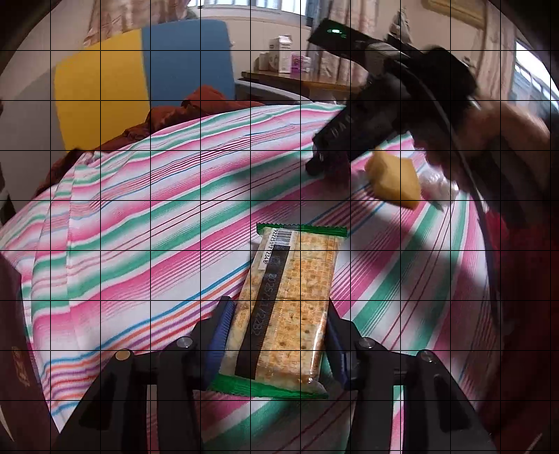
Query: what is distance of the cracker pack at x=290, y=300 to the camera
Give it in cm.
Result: About 10.6 cm.
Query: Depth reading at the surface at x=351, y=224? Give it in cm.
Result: About 18.2 cm.
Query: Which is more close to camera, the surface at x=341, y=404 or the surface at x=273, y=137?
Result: The surface at x=341, y=404.
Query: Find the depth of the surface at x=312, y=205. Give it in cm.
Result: About 19.5 cm.
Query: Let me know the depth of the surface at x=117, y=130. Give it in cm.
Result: About 55.0 cm.
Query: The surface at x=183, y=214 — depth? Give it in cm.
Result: About 17.4 cm.
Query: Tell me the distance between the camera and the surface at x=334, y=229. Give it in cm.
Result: About 13.6 cm.
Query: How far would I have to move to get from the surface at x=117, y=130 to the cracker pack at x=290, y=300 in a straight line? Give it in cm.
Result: About 86.2 cm.
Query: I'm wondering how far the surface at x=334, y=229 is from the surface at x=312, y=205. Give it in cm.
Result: About 6.5 cm.
